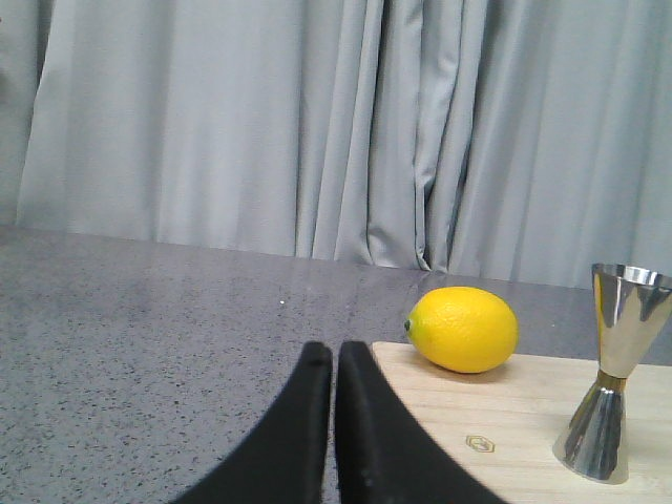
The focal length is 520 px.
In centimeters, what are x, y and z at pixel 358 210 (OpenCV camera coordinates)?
(3.2, -2.9, 74.5)

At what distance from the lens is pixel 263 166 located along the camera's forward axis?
723mm

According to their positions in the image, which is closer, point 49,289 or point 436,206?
point 49,289

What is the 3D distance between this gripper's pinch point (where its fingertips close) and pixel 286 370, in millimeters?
304

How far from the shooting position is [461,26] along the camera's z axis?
0.704 metres

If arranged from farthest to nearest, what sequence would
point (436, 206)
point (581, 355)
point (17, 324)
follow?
point (436, 206) → point (581, 355) → point (17, 324)

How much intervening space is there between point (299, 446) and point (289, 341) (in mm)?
394

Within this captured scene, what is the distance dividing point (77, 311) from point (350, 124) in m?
0.416

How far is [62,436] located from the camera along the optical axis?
29.3 cm

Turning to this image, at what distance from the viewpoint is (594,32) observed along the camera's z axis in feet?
2.473

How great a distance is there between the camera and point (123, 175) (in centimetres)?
70.6

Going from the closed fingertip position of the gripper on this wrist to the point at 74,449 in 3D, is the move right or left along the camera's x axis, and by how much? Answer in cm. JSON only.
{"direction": "left", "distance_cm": 14.2}

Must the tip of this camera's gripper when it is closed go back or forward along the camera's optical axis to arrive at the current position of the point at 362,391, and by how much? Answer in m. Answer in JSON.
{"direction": "back", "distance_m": 0.026}

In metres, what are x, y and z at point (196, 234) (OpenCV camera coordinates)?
(-0.201, 0.005, 0.745)

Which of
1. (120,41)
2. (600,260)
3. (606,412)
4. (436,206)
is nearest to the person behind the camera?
(606,412)

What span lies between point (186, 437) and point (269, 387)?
0.264 ft

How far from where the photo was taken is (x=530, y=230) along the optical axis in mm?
819

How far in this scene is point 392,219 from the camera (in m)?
0.753

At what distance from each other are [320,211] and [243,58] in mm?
232

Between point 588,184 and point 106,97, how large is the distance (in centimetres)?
69.7

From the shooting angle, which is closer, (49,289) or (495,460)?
(495,460)

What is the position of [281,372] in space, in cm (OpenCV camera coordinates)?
(-4.3, 11.0, 40.3)

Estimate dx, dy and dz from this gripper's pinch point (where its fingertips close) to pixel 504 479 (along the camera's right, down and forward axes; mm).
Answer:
(91, 101, 166)

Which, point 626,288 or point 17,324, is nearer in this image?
point 626,288

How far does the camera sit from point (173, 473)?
27.7cm

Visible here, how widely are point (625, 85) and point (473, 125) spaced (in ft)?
0.740

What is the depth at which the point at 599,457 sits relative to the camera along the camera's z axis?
0.965ft
